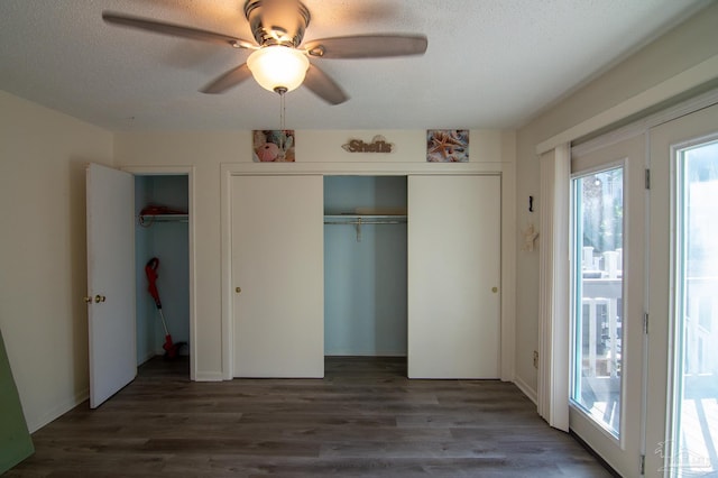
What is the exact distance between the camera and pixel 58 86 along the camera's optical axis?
6.84 feet

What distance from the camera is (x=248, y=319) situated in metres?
3.12

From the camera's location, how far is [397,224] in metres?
3.65

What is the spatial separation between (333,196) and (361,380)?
2030 mm

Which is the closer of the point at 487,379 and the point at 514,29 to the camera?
the point at 514,29

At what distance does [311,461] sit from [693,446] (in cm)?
202

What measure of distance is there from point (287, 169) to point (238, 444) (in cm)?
230

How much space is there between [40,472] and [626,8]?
402 cm

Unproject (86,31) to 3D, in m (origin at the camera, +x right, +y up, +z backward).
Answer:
(-1.33, 1.01, -1.52)

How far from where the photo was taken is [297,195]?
10.1 feet

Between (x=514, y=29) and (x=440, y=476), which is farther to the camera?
(x=440, y=476)

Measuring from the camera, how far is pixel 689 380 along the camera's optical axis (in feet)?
4.88

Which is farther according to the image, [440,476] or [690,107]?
[440,476]

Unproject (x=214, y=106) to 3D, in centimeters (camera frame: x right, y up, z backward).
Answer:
(-113, 105, -244)

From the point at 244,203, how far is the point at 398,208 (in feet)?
5.62

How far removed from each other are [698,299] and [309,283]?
2675 millimetres

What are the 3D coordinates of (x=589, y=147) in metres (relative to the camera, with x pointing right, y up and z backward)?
(1.54, 0.61, -2.07)

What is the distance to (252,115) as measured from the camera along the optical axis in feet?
8.66

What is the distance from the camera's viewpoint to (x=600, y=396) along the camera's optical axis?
2.05 meters

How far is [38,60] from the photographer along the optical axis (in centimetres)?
176

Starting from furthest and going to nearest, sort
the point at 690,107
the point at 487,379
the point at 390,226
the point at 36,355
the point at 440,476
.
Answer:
the point at 390,226 > the point at 487,379 > the point at 36,355 > the point at 440,476 > the point at 690,107

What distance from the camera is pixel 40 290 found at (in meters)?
2.38

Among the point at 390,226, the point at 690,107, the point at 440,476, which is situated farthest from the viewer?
the point at 390,226
